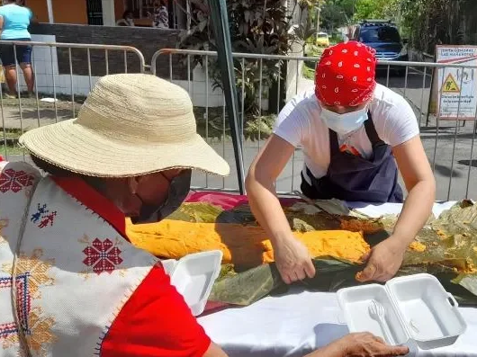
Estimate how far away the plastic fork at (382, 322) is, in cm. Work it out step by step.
Opposite edges: (372, 299), (392, 344)
Real size ≈ 16.7 cm
Apparent size = √((392 − 372)² + (344 − 299)²) = 49 px
Focal length ≈ 510 px
Depth = focal length × real size ÷ apparent size = 510 × 16.7 ÷ 49 = 173.8 cm
